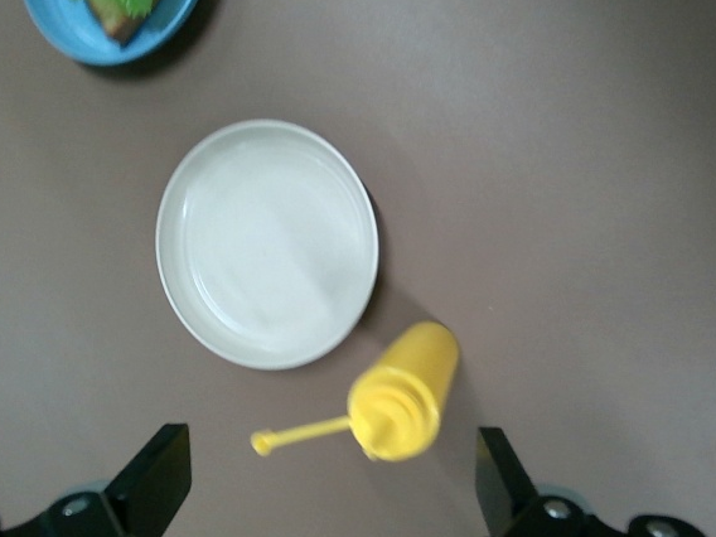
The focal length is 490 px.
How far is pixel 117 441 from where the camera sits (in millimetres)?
482

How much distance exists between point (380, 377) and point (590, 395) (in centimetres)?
18.7

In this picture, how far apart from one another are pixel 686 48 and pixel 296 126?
0.287 m

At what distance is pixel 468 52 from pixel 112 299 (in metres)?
0.388

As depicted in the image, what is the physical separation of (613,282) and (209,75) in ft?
1.209

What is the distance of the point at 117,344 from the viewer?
1.557 feet

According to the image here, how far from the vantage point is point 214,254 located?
429 mm

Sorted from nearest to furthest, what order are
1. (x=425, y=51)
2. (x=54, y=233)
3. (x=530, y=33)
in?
(x=530, y=33) → (x=425, y=51) → (x=54, y=233)

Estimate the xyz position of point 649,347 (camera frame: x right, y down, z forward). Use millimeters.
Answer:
(206, 56, 338)

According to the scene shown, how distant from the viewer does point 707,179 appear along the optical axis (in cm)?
32.0

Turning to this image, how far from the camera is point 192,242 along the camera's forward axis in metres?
0.432

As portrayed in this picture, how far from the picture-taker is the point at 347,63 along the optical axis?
0.388 metres

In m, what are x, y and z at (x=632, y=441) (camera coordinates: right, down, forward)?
(0.197, 0.125, 0.345)

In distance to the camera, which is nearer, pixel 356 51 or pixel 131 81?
pixel 356 51

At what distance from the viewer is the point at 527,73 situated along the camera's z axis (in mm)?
349

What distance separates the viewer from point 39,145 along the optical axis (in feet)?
1.589

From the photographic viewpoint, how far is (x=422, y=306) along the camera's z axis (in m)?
0.383

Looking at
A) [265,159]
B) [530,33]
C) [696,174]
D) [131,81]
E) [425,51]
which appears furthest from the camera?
[131,81]

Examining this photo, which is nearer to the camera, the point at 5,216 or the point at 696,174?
the point at 696,174

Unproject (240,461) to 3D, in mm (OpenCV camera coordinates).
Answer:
(-106, 175, 444)

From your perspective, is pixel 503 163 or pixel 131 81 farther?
pixel 131 81

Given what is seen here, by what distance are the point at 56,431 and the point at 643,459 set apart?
538mm

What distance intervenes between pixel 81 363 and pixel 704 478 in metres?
0.541
